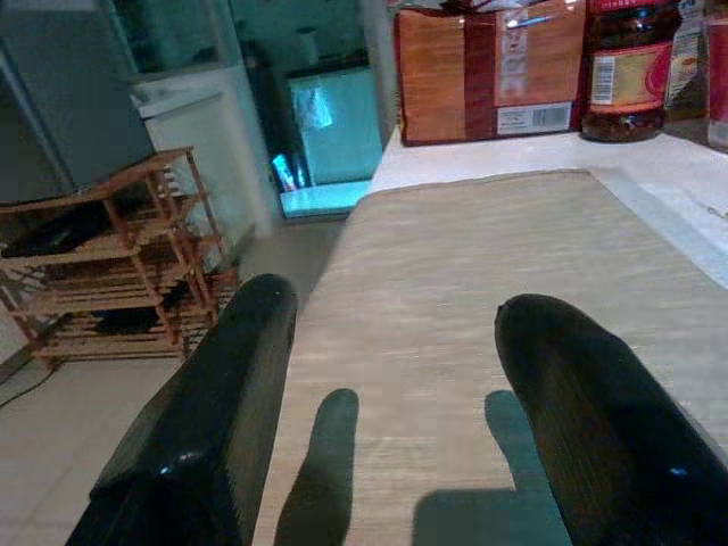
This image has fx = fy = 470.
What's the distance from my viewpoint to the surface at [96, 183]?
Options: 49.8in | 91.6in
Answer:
49.8in
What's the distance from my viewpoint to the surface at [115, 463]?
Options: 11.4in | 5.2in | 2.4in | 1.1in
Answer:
2.4in
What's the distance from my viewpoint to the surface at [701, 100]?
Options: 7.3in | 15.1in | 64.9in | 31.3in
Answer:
15.1in
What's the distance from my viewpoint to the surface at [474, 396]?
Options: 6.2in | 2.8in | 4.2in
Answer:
6.2in
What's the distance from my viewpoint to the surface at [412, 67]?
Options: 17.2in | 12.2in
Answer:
17.2in
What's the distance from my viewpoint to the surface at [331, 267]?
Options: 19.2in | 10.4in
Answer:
10.4in
